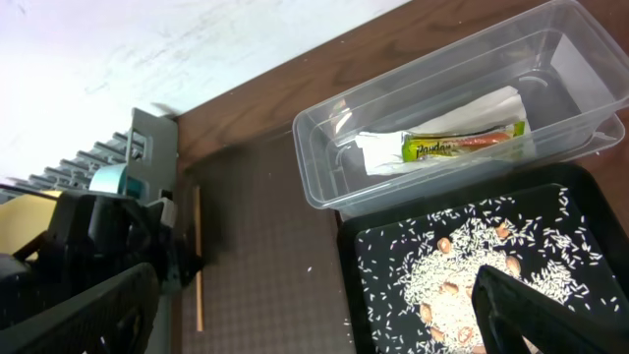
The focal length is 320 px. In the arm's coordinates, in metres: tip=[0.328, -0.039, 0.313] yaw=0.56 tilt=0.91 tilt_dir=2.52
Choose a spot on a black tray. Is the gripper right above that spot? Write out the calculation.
Black tray: pixel (568, 176)
Where the gripper would land: (434, 303)
Offset right in the picture ≈ 0.152 m
Offset up in the picture ≈ 0.126 m
Picture right, in the arm's axes = (cos(yaw), sin(yaw)) = (cos(0.56), sin(0.56)) = (0.847, 0.531)
Picture up, in the arm's axes = (-sin(yaw), cos(yaw)) = (-0.531, 0.847)
Move = offset right × picture right + offset up × picture up = 0.152 × (0.847, 0.531) + 0.126 × (-0.531, 0.847) = (0.062, 0.187) m
Target = tip + move = (0.328, -0.039) + (0.062, 0.187) = (0.390, 0.148) m
Distance to move = √(0.062² + 0.187²) = 0.197 m
Lined up (within 0.02 m)? 0.197 ≥ 0.02, so no
